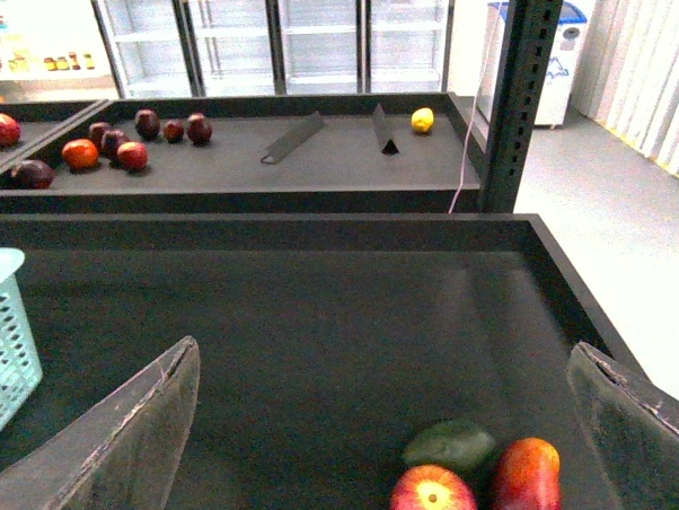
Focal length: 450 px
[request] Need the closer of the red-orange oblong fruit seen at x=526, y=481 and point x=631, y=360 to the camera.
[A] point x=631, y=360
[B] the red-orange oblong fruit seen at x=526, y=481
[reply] B
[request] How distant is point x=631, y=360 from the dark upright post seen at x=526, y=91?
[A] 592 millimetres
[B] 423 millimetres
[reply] B
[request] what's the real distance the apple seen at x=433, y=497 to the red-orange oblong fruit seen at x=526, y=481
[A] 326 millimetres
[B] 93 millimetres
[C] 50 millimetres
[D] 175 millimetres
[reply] B
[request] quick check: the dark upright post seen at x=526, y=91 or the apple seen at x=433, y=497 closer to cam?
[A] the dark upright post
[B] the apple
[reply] B
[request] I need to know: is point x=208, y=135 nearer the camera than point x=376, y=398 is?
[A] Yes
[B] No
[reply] B
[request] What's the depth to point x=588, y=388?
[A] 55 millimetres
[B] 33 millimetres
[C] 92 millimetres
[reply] C
